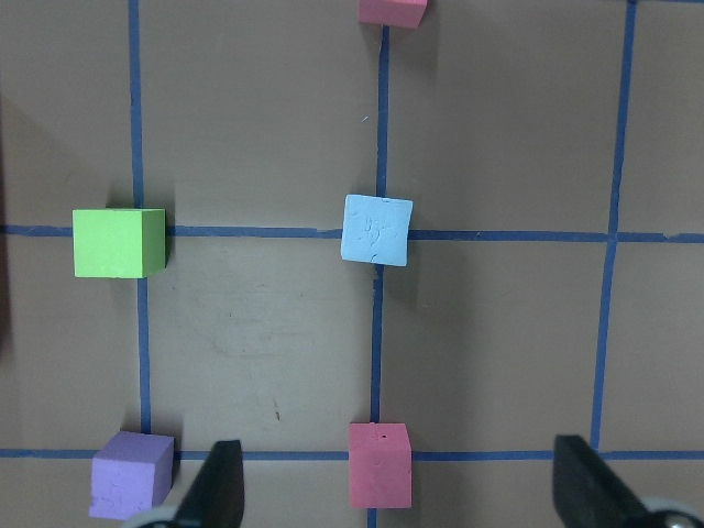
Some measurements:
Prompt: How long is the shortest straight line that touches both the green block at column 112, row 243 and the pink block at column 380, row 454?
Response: 10 in

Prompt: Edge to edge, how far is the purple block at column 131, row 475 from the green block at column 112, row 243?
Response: 7 in

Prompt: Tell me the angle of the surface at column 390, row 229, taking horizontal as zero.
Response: 4°

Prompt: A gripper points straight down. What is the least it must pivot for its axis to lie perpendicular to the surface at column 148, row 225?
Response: 86°

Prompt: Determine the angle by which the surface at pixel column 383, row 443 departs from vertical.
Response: 5°

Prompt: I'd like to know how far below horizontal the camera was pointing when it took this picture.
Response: 78°

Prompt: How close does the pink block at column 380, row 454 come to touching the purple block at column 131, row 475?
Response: 7 in

